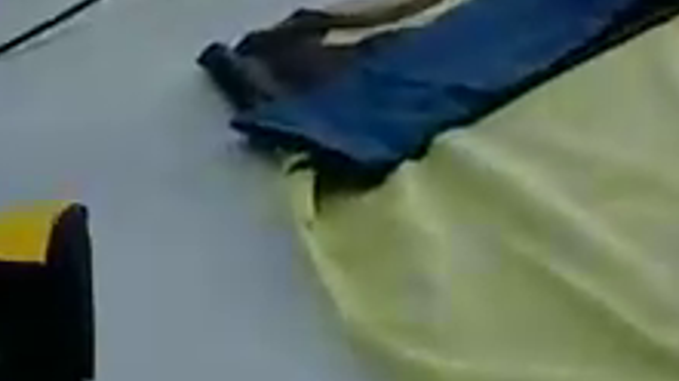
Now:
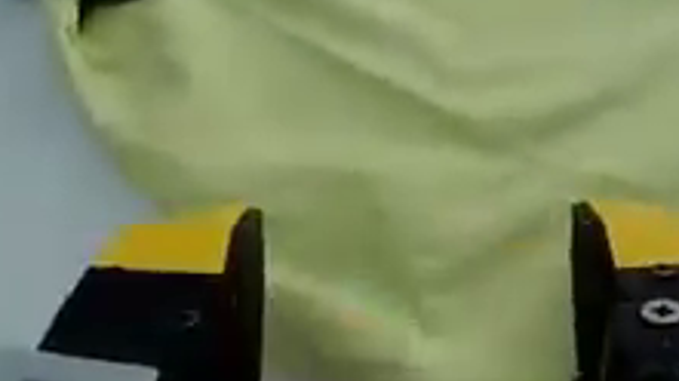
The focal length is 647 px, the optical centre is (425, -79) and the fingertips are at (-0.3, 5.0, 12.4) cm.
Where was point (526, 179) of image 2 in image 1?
out of view
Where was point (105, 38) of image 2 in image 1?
[343, 232]
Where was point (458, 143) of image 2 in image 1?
[666, 376]
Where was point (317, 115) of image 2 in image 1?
[549, 340]
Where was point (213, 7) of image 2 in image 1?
[447, 215]
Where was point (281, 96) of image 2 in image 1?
[517, 318]
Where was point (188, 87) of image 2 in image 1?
[433, 299]
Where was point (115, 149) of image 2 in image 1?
[363, 350]
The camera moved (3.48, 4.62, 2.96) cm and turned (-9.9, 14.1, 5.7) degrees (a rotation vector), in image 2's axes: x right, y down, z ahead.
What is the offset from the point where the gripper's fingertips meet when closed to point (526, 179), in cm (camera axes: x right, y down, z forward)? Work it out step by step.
Match in image 1: out of view, so can't triangulate
Depth ≈ 14.2 cm
Right of the camera ≈ 2.4 cm
Down from the camera ≈ 6.1 cm
From the fingertips = (right, down, depth) − fingertips = (2.4, 6.1, 14.2) − (-0.3, 5.0, 12.4) = (2.7, 1.1, 1.8) cm
Between the fingers? no
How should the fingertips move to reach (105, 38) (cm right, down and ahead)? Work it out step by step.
Match in image 1: (343, 232)
Lens distortion: too large to triangulate
Depth ≈ 21.6 cm
Right of the camera ≈ -11.8 cm
Down from the camera ≈ 4.3 cm
From the fingertips = (right, down, depth) − fingertips = (-11.8, 4.3, 21.6) − (-0.3, 5.0, 12.4) = (-11.5, -0.7, 9.2) cm
Between the fingers? no
